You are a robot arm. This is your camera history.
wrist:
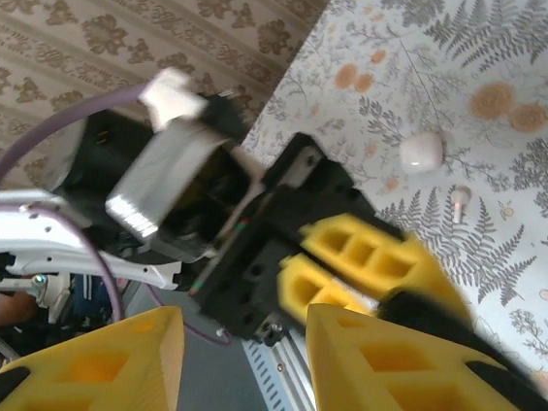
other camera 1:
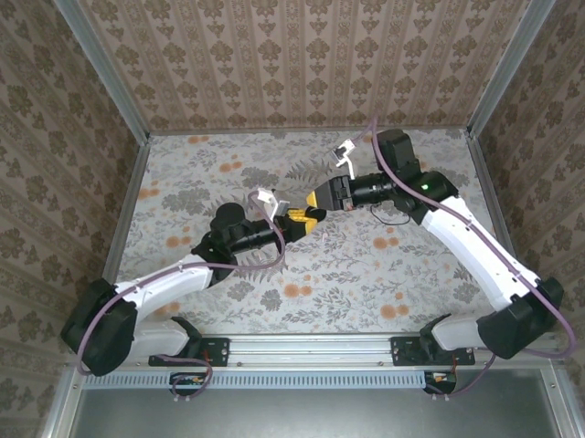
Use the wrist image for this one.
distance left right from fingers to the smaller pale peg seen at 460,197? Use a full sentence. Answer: The horizontal offset in the image from the tool tip to the smaller pale peg seen at 460,197 is 0.220 m right.
